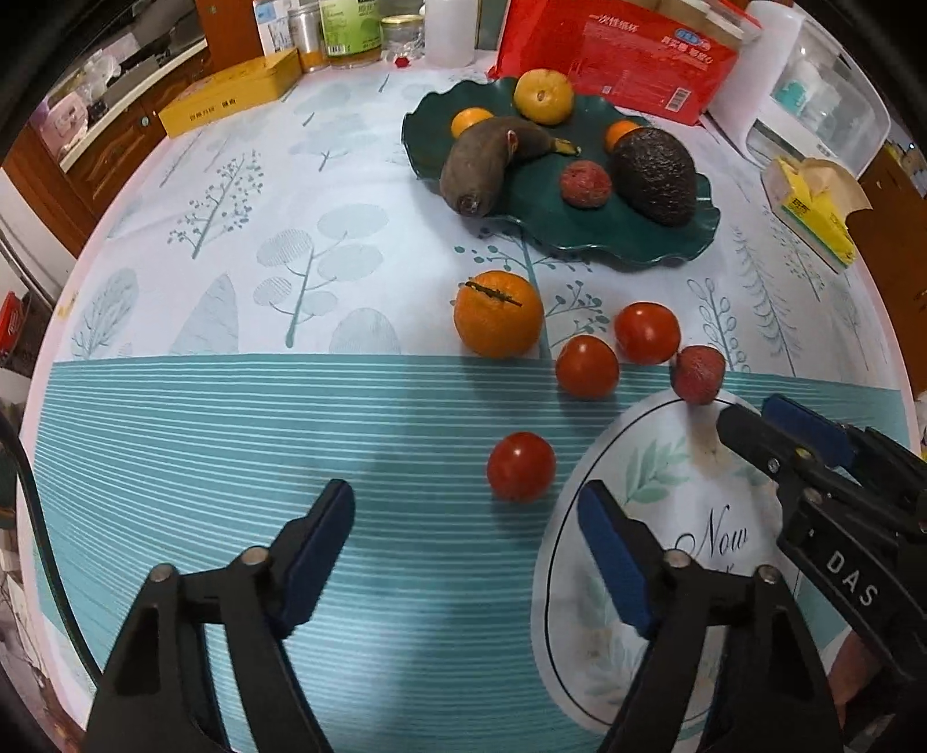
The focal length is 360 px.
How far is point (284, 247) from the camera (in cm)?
18.3
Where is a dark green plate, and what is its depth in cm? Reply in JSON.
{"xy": [529, 200], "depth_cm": 19.6}
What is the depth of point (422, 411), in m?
0.155
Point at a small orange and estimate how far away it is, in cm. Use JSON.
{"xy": [497, 307], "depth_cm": 13.8}
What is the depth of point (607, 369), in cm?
14.4
